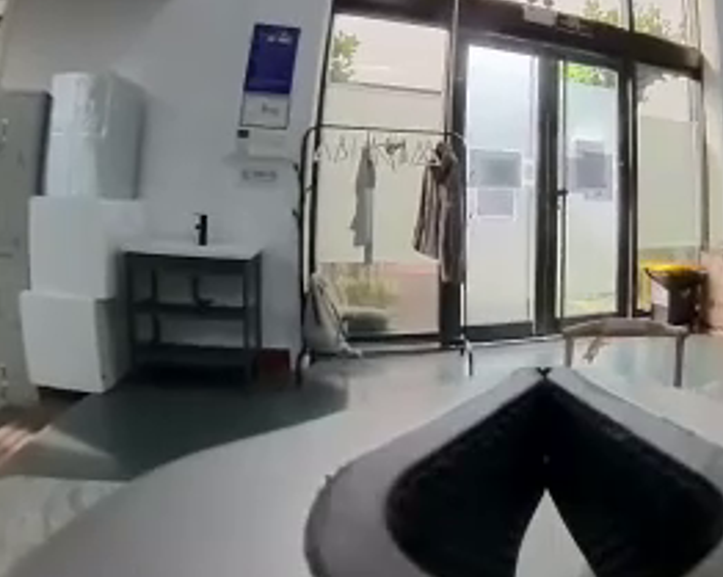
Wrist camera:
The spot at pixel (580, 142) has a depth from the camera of 112.1 inches.
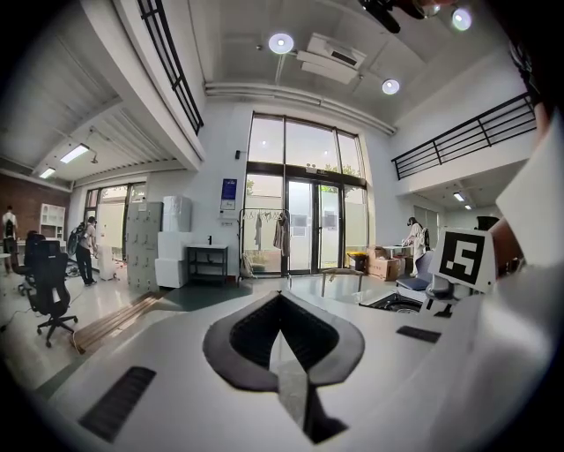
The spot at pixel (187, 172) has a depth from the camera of 96.5 inches.
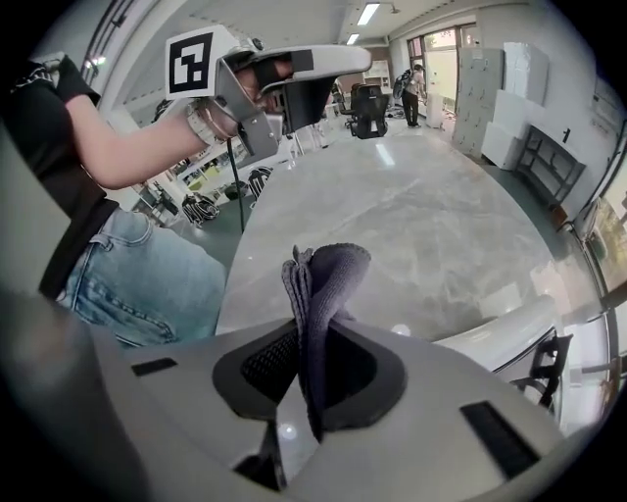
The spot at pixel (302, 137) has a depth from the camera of 89.5 inches.
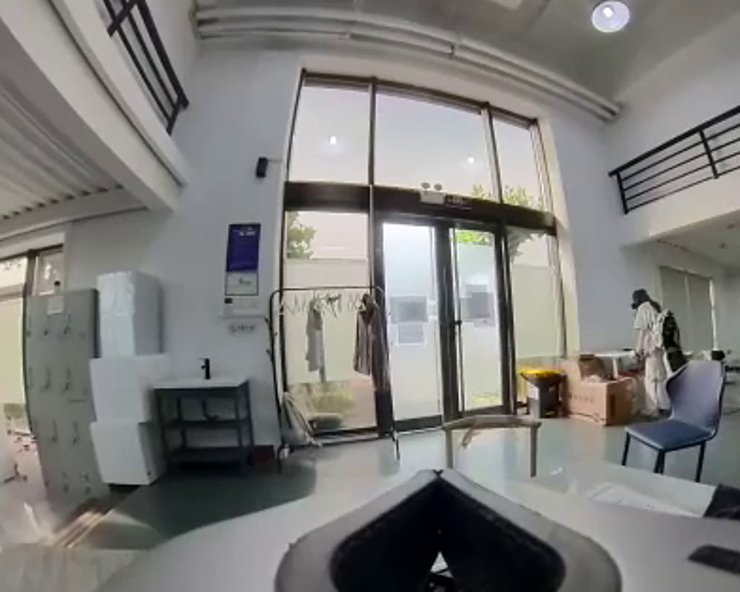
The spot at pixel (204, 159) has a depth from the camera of 105.7 inches.
